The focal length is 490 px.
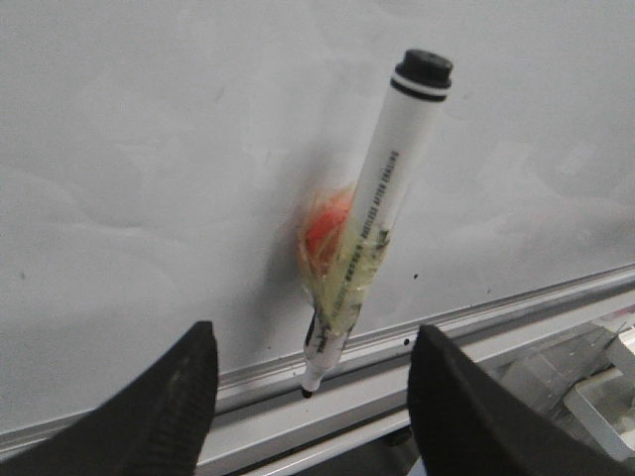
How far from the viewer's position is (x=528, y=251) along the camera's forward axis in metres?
0.27

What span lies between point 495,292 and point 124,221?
217mm

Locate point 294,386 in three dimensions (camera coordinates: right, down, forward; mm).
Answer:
(-11, 75, 220)

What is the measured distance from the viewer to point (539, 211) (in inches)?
9.56

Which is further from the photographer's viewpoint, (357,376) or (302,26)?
(357,376)

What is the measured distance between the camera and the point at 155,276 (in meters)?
0.14

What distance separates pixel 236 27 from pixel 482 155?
0.375 ft

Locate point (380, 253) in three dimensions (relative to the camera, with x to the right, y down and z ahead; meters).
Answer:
(0.019, 0.011, 0.150)

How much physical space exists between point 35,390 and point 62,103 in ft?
0.31

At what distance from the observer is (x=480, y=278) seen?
0.26 meters

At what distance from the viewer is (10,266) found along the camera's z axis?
11.9cm

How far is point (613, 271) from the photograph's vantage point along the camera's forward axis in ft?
1.22

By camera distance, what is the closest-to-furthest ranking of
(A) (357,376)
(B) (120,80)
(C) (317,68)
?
(B) (120,80) < (C) (317,68) < (A) (357,376)

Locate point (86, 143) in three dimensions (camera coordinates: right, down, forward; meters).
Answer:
(-0.052, -0.017, 0.110)

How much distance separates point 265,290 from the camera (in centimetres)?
17.3

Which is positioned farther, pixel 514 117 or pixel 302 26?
pixel 514 117

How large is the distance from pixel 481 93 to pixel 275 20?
83 millimetres

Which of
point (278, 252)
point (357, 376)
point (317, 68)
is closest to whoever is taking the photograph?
point (317, 68)

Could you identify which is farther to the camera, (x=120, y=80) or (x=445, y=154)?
(x=445, y=154)

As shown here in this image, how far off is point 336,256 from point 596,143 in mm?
151

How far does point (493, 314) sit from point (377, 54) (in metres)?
0.20

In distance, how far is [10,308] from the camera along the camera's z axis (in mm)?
126

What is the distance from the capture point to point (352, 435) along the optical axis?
297 mm
